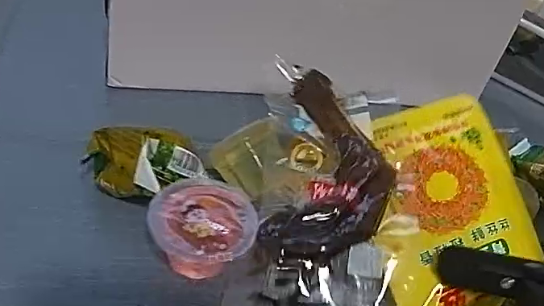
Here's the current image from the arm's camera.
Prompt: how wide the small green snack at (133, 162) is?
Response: Something like 34mm.

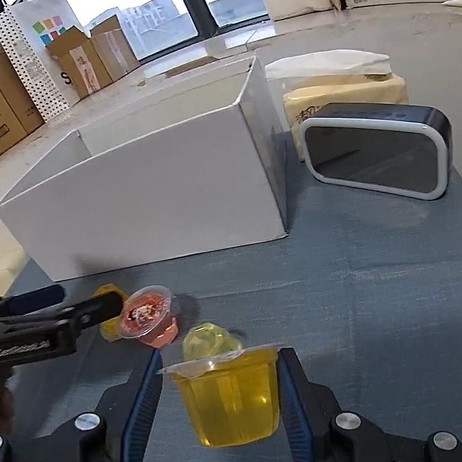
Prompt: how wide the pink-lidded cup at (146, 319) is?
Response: Something like 42mm.

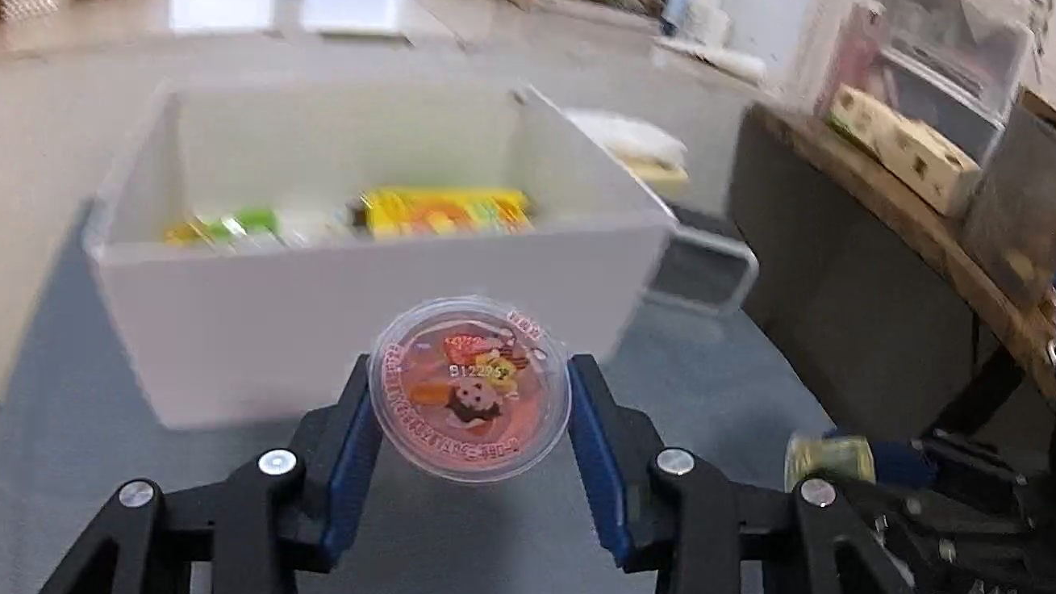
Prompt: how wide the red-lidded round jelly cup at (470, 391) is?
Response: Something like 47mm.

